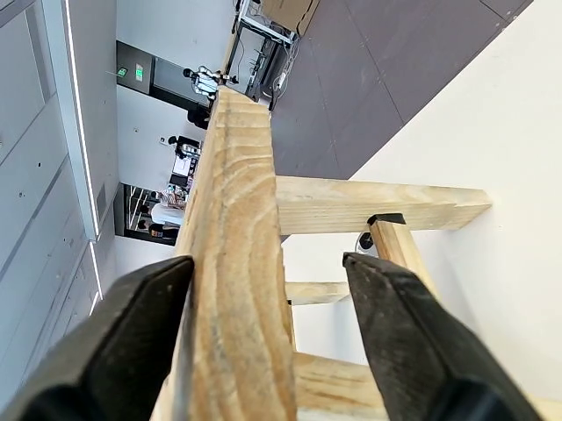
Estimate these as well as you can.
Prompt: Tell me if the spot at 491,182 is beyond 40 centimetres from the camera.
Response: nope

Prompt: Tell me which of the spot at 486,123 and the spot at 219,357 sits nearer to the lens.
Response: the spot at 219,357

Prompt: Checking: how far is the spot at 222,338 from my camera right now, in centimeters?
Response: about 7.0 centimetres

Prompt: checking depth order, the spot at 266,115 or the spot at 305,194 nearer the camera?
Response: the spot at 266,115

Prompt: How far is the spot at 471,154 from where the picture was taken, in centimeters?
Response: about 24.5 centimetres

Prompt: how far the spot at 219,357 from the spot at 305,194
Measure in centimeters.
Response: about 11.4 centimetres

